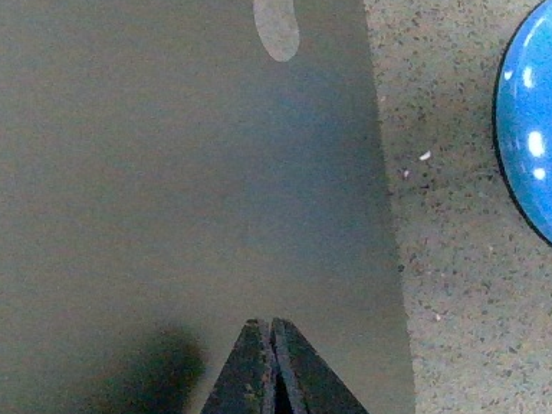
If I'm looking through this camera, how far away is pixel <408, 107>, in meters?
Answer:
In camera coordinates, pixel <408, 107> has a depth of 0.261 meters.
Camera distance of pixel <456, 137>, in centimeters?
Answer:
Pixel <456, 137> sits 27.0 centimeters from the camera.
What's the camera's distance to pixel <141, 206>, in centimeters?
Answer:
The distance between the lens and pixel <141, 206> is 9.4 centimeters.
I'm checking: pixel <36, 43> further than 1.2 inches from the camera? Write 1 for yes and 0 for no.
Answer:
1
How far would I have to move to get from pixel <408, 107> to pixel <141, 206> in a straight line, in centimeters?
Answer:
The 3D distance between pixel <408, 107> and pixel <141, 206> comes to 19.1 centimeters.
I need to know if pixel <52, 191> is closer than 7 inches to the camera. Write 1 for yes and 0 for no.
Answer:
1
